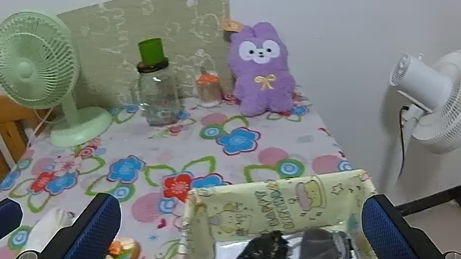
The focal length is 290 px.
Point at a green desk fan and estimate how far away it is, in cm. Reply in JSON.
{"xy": [33, 54], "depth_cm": 44.2}
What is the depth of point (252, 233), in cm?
32.1
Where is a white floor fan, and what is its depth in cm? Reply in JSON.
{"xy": [449, 93], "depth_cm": 59.6}
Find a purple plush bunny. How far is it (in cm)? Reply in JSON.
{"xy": [257, 60], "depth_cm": 62.3}
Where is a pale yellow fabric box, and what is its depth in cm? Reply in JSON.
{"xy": [296, 204], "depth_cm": 30.6}
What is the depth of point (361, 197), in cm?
28.9
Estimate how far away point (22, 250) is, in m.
0.320
